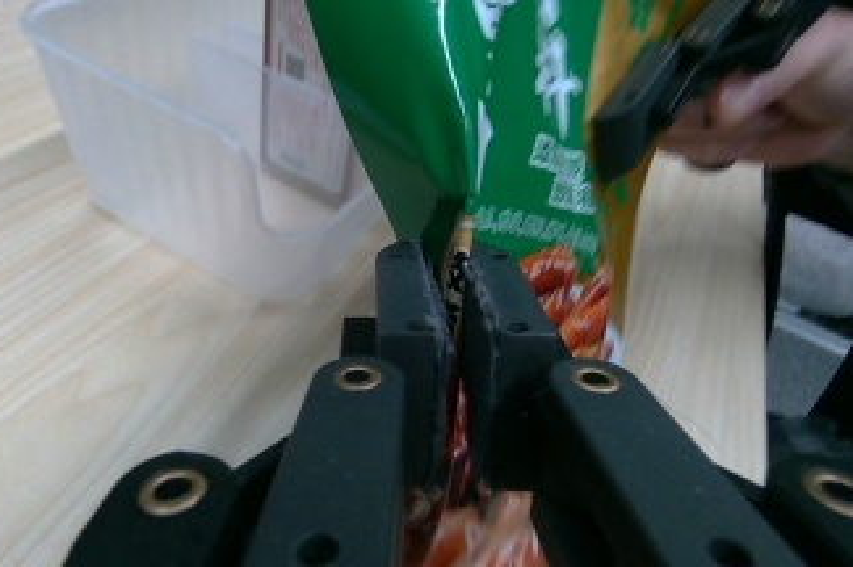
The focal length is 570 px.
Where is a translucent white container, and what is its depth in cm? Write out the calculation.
Position in the image: (148, 43)
Endpoints: (88, 184), (309, 88)
Span in the image = sqrt((309 - 88)^2 + (184 - 88)^2) = 241 px
True span: about 11.2 cm
Depth = focal length * true span / span in the image = 570 * 11.2 / 241 = 26.5 cm
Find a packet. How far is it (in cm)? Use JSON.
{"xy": [455, 38], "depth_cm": 11.2}
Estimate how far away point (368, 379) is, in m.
0.070
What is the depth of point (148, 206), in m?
0.250
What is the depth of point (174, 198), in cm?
23.2
